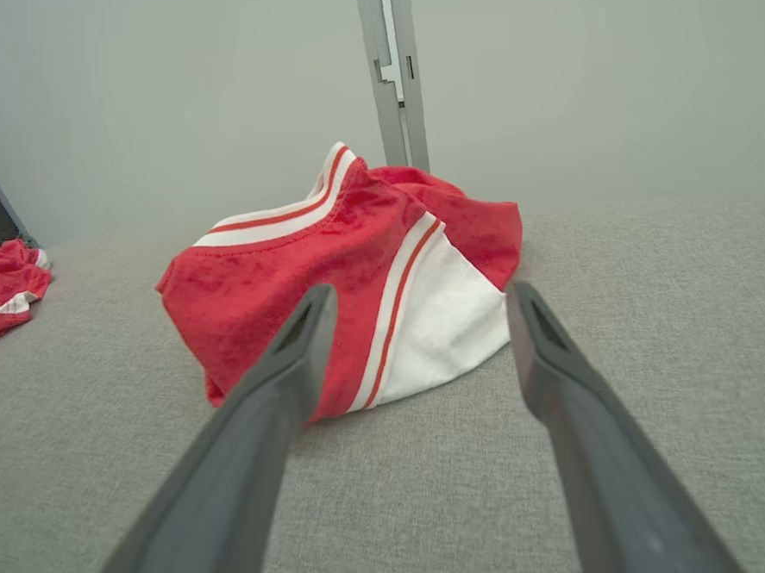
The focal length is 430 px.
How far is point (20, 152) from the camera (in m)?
0.92
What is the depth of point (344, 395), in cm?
21.9
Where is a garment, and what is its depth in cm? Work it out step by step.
Location: (376, 238)
Opposite edges: (310, 193), (406, 396)
Size in the image = √((406 − 310)² + (396 − 193)²) = 225 px
Actual size ≈ 12.6 cm
Distance from the camera = focal length × actual size ÷ size in the image = 430 × 12.6 ÷ 225 = 24.1 cm
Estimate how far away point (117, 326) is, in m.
0.35
